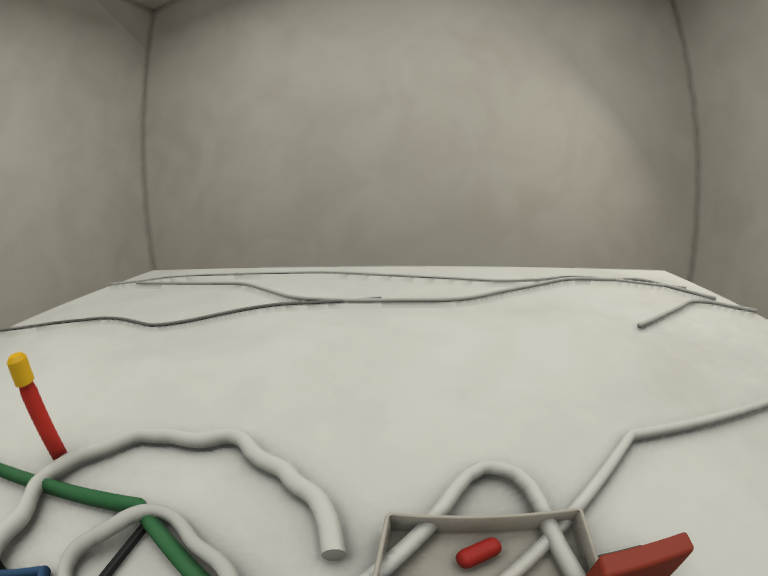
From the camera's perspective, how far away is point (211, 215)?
1877 millimetres

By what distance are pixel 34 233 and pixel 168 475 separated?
189.3 cm

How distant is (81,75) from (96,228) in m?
0.974

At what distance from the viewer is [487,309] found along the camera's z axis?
61.0 cm

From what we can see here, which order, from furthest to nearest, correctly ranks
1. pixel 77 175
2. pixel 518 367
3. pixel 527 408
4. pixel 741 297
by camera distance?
pixel 77 175 → pixel 741 297 → pixel 518 367 → pixel 527 408

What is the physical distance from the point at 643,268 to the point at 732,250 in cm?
57.3

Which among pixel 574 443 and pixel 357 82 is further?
pixel 357 82

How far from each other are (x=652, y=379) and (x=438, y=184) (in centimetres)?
146.5

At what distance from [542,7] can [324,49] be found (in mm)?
1234

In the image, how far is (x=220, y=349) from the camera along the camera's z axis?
0.473 metres

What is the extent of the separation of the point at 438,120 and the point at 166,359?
5.195ft

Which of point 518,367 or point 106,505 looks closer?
point 106,505

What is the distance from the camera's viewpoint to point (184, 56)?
161.2 centimetres

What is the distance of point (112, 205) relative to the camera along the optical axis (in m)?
1.635

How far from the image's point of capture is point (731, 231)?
3.630ft

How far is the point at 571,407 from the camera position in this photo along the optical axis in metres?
0.303

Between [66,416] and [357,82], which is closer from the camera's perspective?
[66,416]

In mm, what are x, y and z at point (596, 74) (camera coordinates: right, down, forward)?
(1142, -1147, 1324)

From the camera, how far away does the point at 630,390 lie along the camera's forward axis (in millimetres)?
311

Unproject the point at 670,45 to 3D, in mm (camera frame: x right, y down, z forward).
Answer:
(1725, -1460, 1142)

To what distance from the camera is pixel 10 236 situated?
36.46 inches

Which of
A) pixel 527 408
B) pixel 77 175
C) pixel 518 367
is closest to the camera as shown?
pixel 527 408

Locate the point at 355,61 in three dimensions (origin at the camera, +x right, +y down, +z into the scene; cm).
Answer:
(-15.0, -119.5, 151.9)
